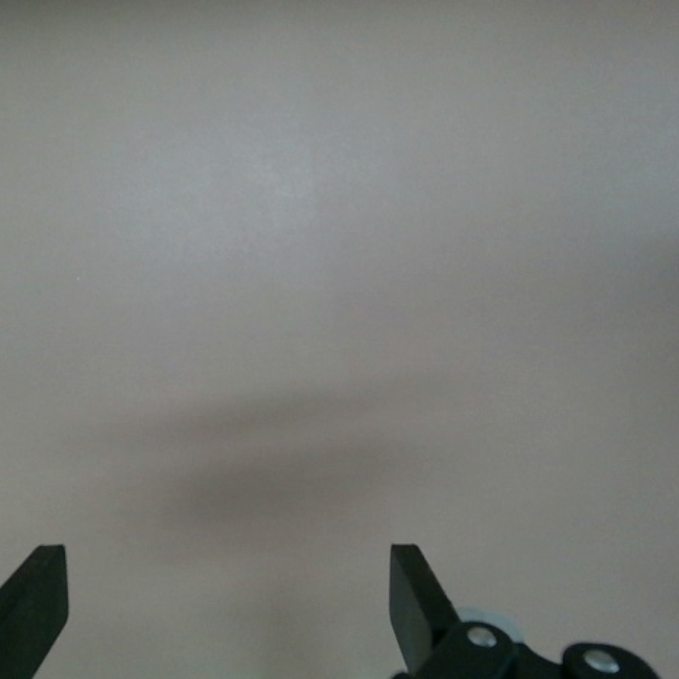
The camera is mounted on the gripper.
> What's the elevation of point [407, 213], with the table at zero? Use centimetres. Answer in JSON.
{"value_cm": 0.0}
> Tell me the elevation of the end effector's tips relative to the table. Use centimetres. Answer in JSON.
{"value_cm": 45.2}
